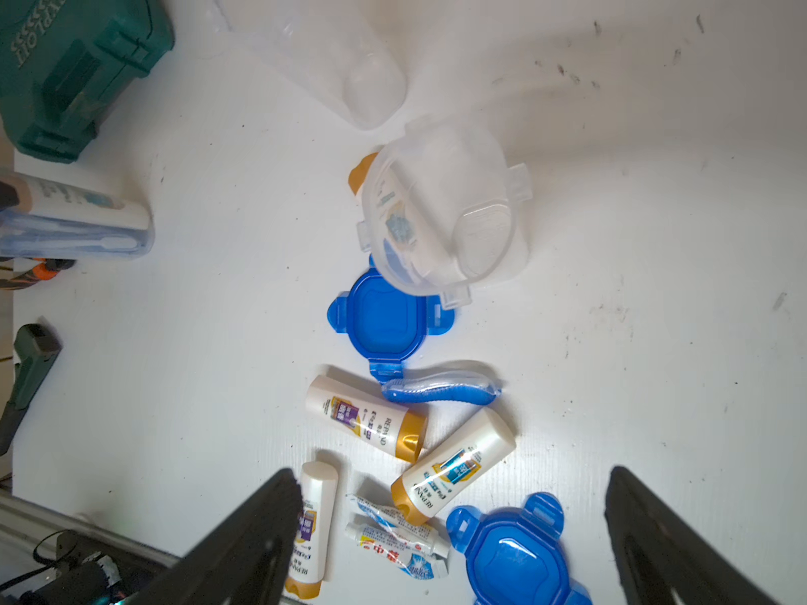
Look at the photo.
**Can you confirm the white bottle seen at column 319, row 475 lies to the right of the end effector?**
No

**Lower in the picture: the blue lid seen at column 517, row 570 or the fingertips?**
The blue lid seen at column 517, row 570

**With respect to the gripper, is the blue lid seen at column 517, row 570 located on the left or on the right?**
Right

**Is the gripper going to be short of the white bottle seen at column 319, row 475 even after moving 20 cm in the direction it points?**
No

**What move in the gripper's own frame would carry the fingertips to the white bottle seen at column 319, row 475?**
Left by 12.6 cm, down by 20.4 cm, forward by 15.8 cm

